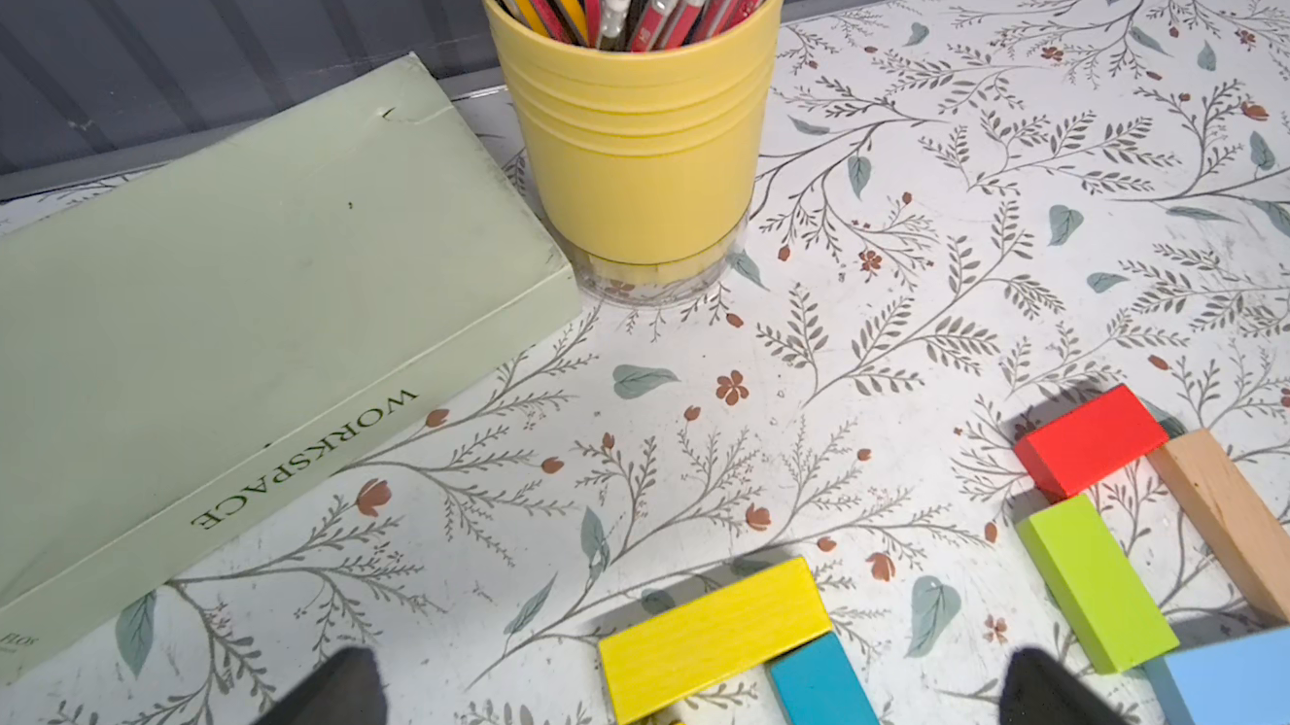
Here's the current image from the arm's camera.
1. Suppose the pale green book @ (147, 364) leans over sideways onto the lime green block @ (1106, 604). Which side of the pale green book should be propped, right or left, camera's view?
Right
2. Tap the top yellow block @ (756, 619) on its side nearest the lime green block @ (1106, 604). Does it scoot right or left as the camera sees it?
Left
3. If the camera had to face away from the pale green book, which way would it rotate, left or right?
Right
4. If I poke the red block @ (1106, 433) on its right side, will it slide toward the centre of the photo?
Yes
